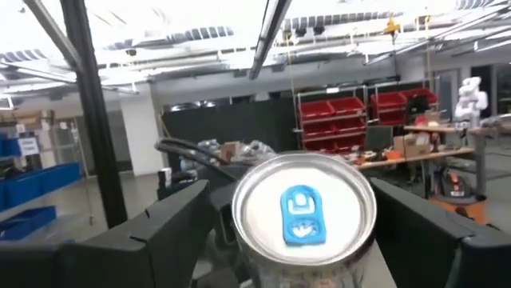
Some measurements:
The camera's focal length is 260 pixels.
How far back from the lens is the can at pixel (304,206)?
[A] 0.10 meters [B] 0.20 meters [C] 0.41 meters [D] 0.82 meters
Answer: [A] 0.10 meters
